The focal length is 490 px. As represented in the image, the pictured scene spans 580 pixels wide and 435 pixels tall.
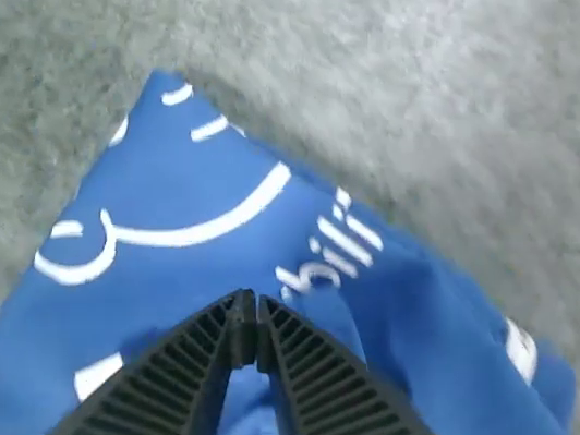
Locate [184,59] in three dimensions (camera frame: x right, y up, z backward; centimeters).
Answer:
(-3.7, 5.6, -17.4)

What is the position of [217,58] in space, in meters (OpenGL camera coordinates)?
(-0.026, 0.056, -0.174)

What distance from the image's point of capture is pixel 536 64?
0.18 m

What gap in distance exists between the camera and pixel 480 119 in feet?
0.59

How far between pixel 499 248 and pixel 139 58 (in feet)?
0.48

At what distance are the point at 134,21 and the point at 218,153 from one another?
0.202 ft

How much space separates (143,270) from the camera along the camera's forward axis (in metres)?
0.15

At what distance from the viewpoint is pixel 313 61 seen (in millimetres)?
175

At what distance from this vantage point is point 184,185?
0.15m

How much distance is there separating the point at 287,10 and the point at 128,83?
0.202 ft

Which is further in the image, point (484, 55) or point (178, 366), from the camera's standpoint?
point (484, 55)

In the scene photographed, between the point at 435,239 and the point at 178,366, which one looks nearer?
the point at 178,366

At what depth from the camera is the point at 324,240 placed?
6.15 inches

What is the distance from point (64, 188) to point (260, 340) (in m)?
0.10

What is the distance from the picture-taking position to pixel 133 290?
147mm

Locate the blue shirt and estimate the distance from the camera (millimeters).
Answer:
(204, 181), 153 millimeters

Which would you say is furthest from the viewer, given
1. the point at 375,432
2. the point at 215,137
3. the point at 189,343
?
the point at 215,137

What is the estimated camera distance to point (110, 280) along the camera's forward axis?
14.7 cm
